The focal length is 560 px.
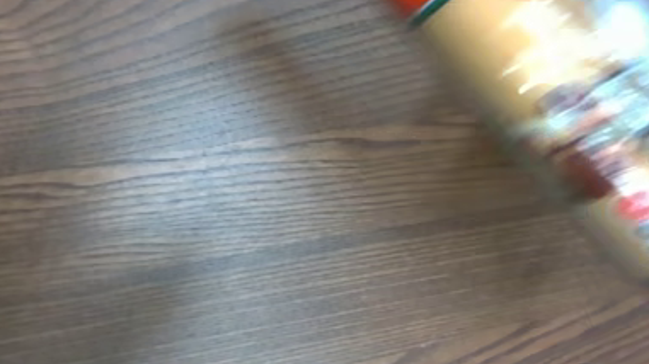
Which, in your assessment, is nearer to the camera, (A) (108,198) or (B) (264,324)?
(A) (108,198)

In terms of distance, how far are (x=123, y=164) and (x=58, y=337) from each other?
11.5 centimetres

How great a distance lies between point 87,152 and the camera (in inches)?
13.03

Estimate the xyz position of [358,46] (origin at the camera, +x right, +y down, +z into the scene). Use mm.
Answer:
(22, -95, 398)

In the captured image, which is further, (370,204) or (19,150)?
(370,204)

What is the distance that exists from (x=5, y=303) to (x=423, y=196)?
28.8cm

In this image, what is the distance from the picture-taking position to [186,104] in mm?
354

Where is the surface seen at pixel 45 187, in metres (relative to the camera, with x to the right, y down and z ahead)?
(-0.171, 0.003, 0.322)

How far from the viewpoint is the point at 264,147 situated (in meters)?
0.372

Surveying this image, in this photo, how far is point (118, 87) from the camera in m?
0.339

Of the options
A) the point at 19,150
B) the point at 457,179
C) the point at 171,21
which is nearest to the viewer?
the point at 19,150

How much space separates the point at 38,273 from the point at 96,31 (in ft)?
0.507

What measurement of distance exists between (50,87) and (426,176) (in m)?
0.263

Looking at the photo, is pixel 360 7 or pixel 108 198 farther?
pixel 360 7

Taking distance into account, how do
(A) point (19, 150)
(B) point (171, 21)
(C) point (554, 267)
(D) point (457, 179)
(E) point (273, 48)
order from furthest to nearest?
(C) point (554, 267)
(D) point (457, 179)
(E) point (273, 48)
(B) point (171, 21)
(A) point (19, 150)

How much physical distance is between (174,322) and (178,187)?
0.286 ft

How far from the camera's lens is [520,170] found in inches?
17.44

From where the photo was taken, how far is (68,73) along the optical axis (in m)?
0.329

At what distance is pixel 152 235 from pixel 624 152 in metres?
0.257

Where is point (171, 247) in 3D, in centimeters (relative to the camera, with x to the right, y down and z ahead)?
(-9.9, 4.2, 34.8)

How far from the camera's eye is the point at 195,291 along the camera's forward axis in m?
0.352

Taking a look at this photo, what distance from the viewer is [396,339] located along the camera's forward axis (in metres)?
0.402

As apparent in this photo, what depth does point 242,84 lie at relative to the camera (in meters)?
0.368
